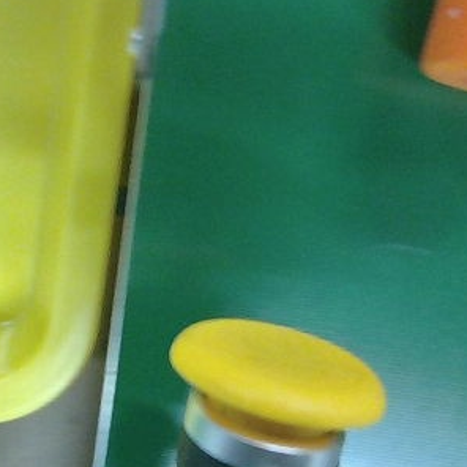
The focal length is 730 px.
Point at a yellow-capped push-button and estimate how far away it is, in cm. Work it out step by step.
Location: (264, 371)
Opposite edges: (172, 363), (384, 394)
Apparent span = sqrt((384 - 172)^2 + (394 - 363)^2) = 214 px
Real span ≈ 4.0 cm
Depth = focal length * real span / apparent span = 730 * 4.0 / 214 = 13.6 cm
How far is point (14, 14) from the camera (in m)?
0.232
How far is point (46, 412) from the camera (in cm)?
25.9
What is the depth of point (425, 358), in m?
0.189
